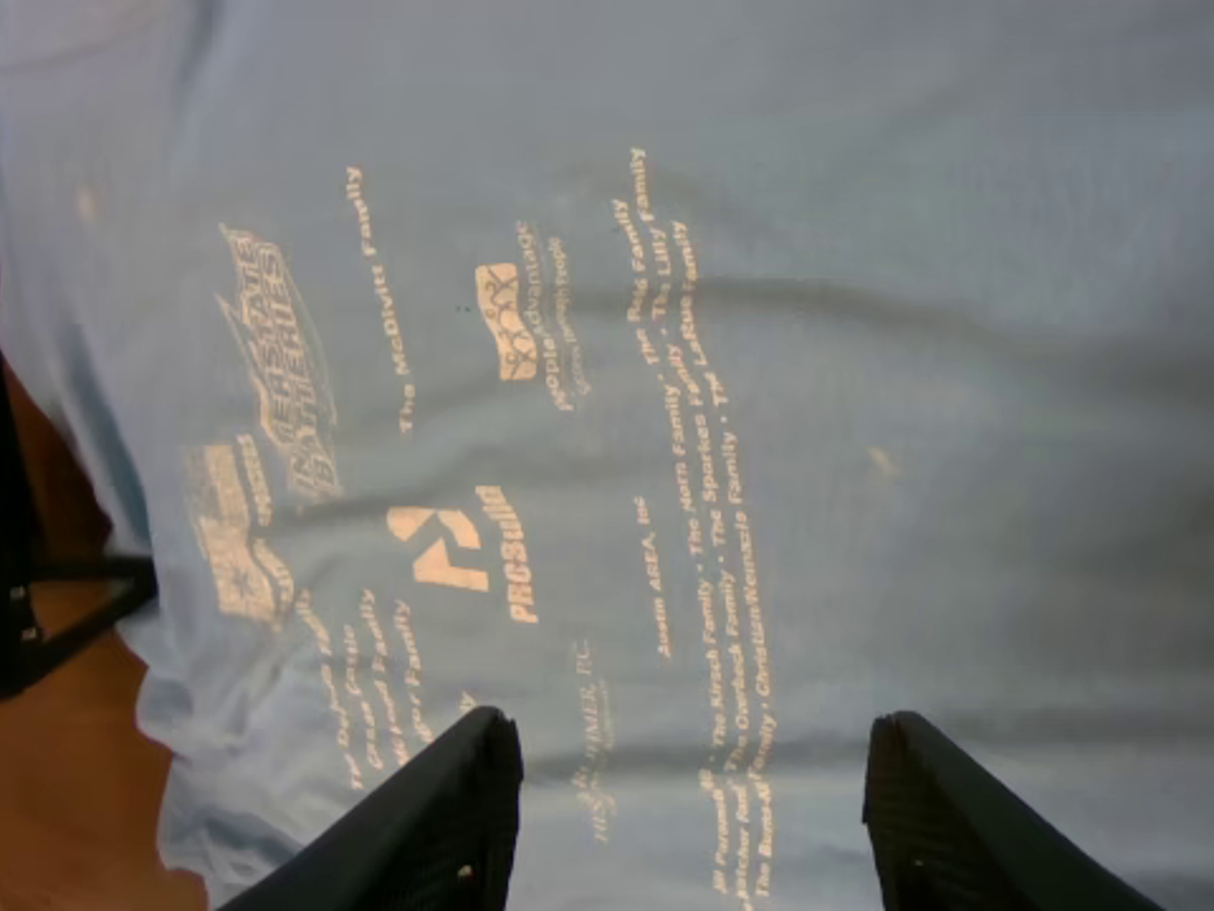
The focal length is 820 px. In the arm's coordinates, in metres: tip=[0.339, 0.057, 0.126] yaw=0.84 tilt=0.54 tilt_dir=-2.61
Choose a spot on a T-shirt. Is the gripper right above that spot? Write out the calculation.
T-shirt: pixel (711, 378)
Going straight down, the gripper lands at: (957, 466)
Offset right in the picture ≈ -0.071 m
Offset up in the picture ≈ 0.016 m
Picture right, in the arm's axes = (cos(yaw), sin(yaw)) = (cos(0.84), sin(0.84)) = (0.667, 0.745)
Picture up, in the arm's axes = (-sin(yaw), cos(yaw)) = (-0.745, 0.667)
Move = offset right * picture right + offset up * picture up = -0.071 * (0.667, 0.745) + 0.016 * (-0.745, 0.667) = (-0.059, -0.042) m
New position = tip + move = (0.339, 0.057) + (-0.059, -0.042) = (0.280, 0.015) m
Distance to move = sqrt((-0.059)^2 + (-0.042)^2) = 0.072 m
Lined up (within 0.02 m)? 0.072 >= 0.02, so no
